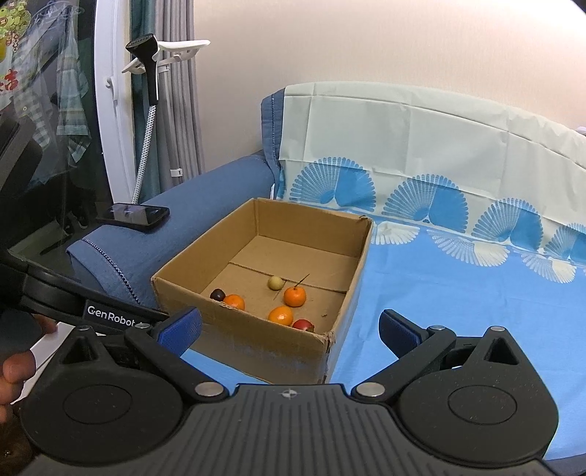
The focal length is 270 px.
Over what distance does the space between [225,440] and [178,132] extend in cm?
117.6

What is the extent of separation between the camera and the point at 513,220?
2.074 feet

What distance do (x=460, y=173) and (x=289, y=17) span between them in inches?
32.00

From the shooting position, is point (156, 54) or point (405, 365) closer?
point (405, 365)

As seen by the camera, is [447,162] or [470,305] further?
[447,162]

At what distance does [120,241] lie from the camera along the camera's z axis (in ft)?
1.351

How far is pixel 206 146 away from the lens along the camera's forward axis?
1.166 meters

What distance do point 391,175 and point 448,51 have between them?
0.510 meters

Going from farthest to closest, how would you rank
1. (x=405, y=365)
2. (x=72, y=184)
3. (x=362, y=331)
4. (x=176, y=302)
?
(x=72, y=184), (x=362, y=331), (x=176, y=302), (x=405, y=365)

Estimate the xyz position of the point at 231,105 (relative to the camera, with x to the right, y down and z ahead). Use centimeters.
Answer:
(-24.8, -58.8, 102.7)

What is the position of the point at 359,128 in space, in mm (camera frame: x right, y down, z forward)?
(200, -342, 737)

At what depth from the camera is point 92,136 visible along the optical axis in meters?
1.080

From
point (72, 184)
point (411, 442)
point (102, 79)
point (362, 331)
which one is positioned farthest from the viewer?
point (72, 184)

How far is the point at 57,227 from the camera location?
1.602 metres

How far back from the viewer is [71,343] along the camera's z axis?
6.5cm

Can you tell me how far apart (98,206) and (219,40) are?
1.174 meters

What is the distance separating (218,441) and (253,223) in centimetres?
62.3

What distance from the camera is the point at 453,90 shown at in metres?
0.687

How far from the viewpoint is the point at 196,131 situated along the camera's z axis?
3.640ft

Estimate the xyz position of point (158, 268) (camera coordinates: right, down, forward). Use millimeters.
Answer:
(-230, 41, 438)

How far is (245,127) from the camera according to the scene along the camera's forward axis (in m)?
1.056

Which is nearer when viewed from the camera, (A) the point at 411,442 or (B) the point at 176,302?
(A) the point at 411,442

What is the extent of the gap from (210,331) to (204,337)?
2.4 cm
